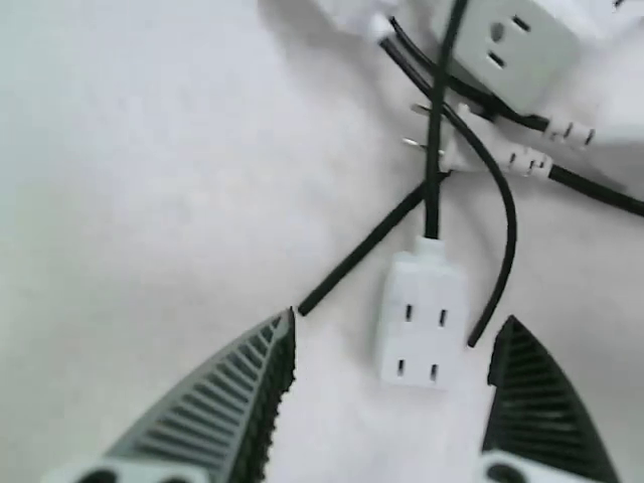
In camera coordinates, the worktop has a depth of one hundred seventy millimetres.
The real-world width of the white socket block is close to thirty-one millimetres.
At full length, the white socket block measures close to fifty-five millimetres.
